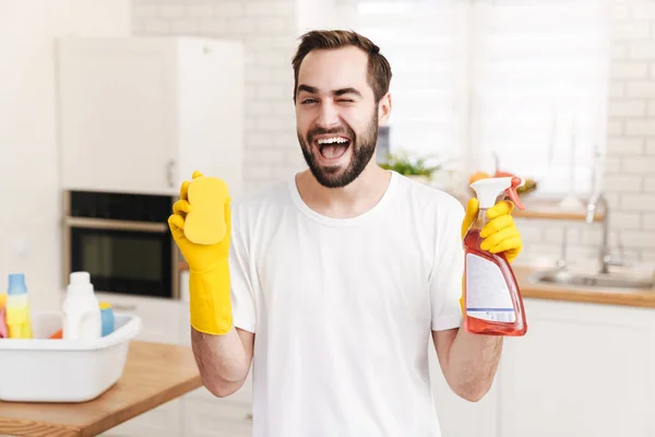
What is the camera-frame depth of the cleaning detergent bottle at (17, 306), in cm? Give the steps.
Edges: (13, 273), (20, 339)
Real span parallel to the image plane ≈ 16.3 cm
Span in pixels = sqrt((20 - 13)^2 + (339 - 273)^2) = 66 px
Focal length ≈ 900 px
Depth = focal length * real span / span in pixels = 900 * 16.3 / 66 = 222.3 cm
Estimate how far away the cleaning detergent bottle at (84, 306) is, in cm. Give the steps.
Edges: (82, 271), (82, 340)
Real span parallel to the image plane ≈ 16.7 cm
Span in pixels = 340 - 271 = 69 px
Depth = focal length * real span / span in pixels = 900 * 16.7 / 69 = 217.8 cm
